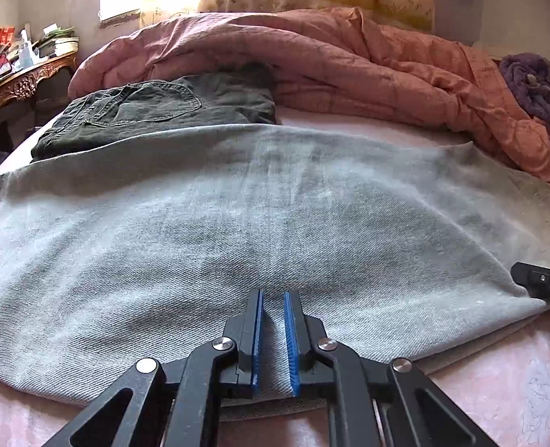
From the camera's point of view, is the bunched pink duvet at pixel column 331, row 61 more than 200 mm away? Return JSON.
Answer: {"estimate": true}
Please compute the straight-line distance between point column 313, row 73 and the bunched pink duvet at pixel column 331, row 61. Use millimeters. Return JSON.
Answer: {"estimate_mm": 35}
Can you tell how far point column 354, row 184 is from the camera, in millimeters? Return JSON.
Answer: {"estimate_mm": 176}
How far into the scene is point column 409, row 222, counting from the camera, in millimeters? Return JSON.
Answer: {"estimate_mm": 157}
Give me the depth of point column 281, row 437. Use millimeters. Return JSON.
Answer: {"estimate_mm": 74}
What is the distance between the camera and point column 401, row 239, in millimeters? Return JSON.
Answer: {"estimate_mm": 148}
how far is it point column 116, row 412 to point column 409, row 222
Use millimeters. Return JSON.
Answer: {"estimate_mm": 190}
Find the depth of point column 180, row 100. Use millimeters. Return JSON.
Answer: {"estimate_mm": 296}
